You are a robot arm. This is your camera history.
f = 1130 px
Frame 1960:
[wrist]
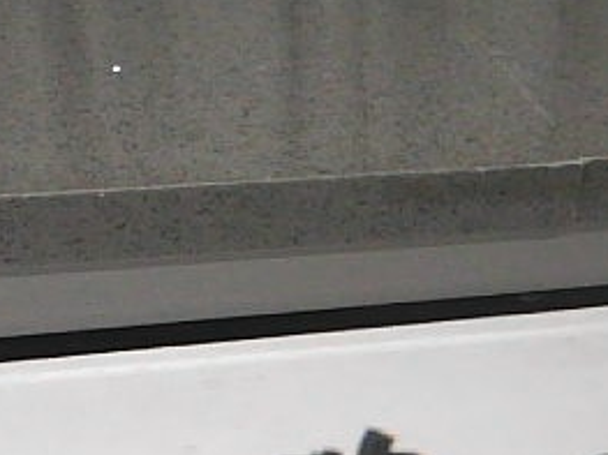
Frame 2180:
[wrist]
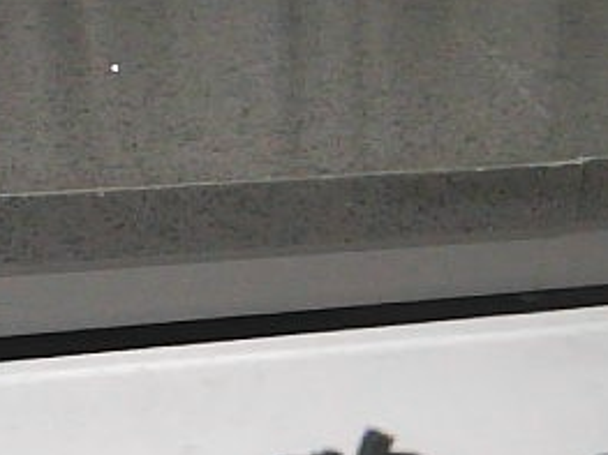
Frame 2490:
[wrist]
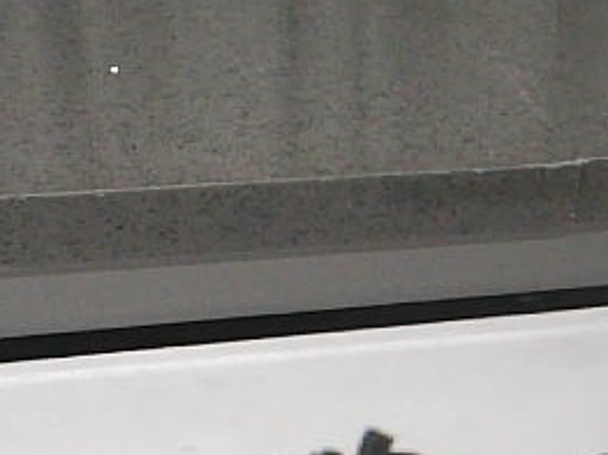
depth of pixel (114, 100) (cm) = 63
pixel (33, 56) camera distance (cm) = 69
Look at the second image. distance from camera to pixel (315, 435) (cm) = 53
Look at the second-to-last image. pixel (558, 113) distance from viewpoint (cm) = 63
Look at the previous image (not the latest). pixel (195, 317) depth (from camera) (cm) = 60
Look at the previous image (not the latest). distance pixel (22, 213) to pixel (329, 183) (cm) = 15
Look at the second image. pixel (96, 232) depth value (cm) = 55
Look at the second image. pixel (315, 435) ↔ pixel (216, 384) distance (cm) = 6
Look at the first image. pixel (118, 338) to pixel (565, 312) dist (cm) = 25
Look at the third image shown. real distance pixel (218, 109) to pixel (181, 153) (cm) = 6
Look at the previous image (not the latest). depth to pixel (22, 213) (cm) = 54
